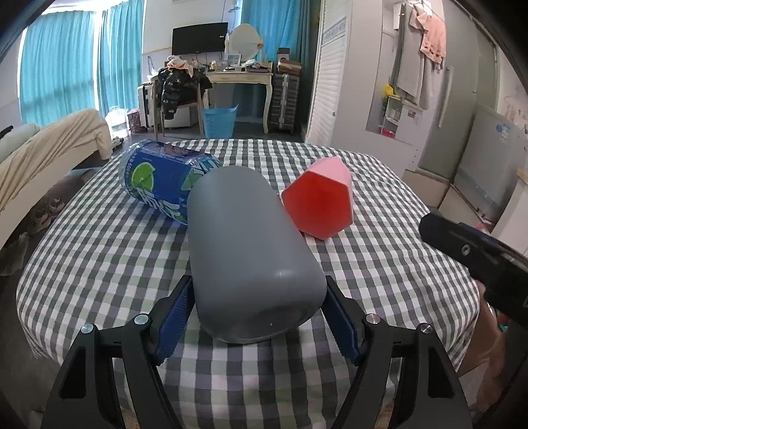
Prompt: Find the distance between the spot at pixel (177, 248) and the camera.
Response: about 0.168 metres

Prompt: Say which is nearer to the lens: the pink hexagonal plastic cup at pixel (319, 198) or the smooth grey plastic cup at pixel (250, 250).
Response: the smooth grey plastic cup

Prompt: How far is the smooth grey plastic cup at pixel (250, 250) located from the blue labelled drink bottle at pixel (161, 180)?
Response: about 0.114 metres

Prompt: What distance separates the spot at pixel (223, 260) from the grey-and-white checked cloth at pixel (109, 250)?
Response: about 0.144 metres

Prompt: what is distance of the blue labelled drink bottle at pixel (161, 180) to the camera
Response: about 0.154 metres

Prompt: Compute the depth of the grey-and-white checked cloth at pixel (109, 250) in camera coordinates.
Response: about 0.155 metres

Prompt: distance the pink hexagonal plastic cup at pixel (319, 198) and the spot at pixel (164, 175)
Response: about 0.130 metres

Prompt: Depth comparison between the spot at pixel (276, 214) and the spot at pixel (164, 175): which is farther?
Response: the spot at pixel (164, 175)

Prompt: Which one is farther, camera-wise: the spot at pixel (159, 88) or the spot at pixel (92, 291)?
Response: the spot at pixel (159, 88)

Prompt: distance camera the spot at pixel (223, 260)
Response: about 0.085 metres

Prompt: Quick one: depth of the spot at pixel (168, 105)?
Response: about 1.290 metres

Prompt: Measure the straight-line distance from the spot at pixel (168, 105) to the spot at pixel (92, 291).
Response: about 1.648 metres

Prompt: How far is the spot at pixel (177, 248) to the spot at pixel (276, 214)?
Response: about 0.102 metres

